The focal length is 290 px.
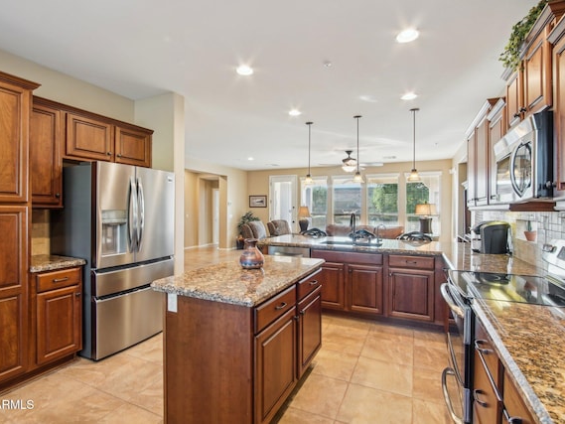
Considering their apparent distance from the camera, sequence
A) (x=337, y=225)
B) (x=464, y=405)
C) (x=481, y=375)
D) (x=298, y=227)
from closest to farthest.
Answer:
1. (x=481, y=375)
2. (x=464, y=405)
3. (x=337, y=225)
4. (x=298, y=227)

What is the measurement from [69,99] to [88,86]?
0.94 feet

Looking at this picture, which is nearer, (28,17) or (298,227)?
(28,17)

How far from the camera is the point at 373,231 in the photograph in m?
7.63

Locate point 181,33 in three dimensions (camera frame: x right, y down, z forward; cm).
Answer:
(-76, -134, 221)

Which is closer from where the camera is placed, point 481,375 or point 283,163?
point 481,375

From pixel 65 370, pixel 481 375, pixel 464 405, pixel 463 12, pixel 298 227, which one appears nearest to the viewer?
pixel 481 375

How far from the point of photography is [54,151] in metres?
2.61

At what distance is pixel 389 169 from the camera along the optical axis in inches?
339

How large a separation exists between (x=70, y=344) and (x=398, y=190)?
8141mm

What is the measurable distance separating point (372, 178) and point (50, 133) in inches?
308

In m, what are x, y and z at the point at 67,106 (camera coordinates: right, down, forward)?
(-1.97, -0.96, 2.68)

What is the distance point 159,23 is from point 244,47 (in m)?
0.65

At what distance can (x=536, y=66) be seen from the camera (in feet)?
5.06

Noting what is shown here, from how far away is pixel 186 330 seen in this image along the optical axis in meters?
1.62

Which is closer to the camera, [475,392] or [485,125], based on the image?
[475,392]

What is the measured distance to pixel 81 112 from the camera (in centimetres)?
279

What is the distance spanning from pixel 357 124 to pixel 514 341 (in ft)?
13.4

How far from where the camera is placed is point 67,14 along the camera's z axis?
200 centimetres

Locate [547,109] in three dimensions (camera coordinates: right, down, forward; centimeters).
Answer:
(125, -48, 140)

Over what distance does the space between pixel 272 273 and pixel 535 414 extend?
148cm

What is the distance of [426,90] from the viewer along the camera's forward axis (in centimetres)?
331

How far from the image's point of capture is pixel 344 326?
11.0 ft
